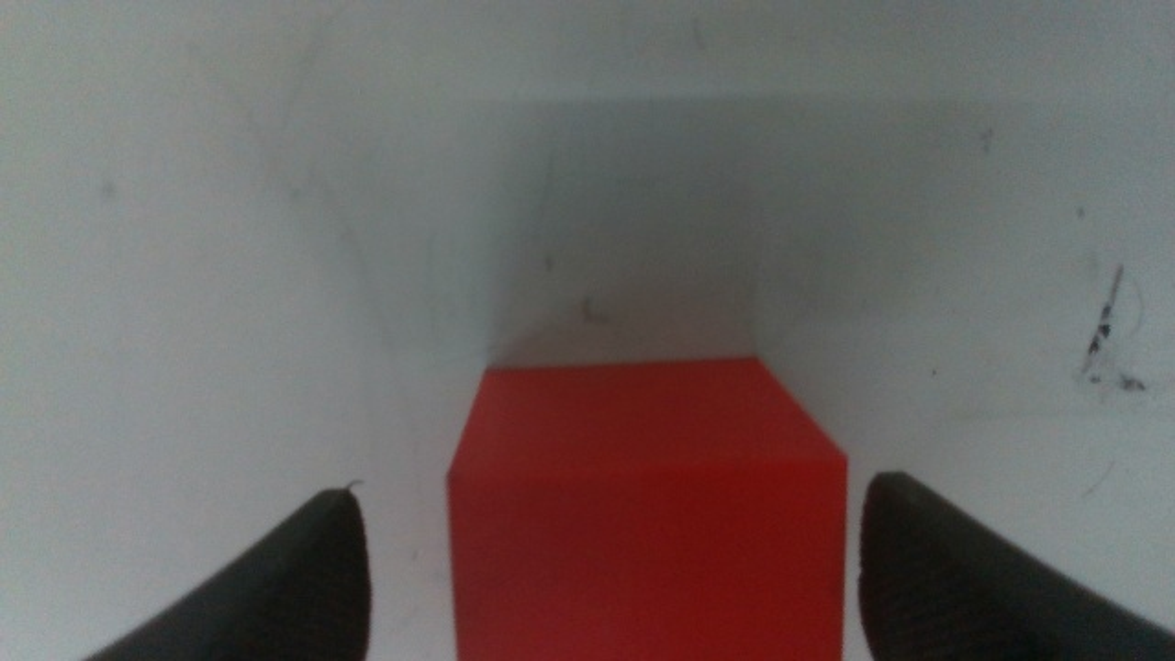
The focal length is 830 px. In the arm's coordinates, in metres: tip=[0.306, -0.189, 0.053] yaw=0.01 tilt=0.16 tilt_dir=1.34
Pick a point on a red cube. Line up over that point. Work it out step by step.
Red cube: pixel (647, 505)
Spot straight below the gripper: (622, 534)
Offset right in the picture ≈ 0.002 m
Offset up in the picture ≈ 0.009 m
Picture right, in the arm's axes = (cos(yaw), sin(yaw)) = (cos(0.01), sin(0.01)) = (1.000, 0.010)
Picture up, in the arm's axes = (-sin(yaw), cos(yaw)) = (-0.010, 1.000)
Move = offset right × picture right + offset up × picture up = 0.002 × (1.000, 0.010) + 0.009 × (-0.010, 1.000) = (0.002, 0.009) m
Goal = tip + move = (0.306, -0.189) + (0.002, 0.009) = (0.308, -0.180) m
Length of the move = √(0.002² + 0.009²) = 0.009 m
Lined up before the move (within 0.02 m)? 0.009 < 0.02, so yes
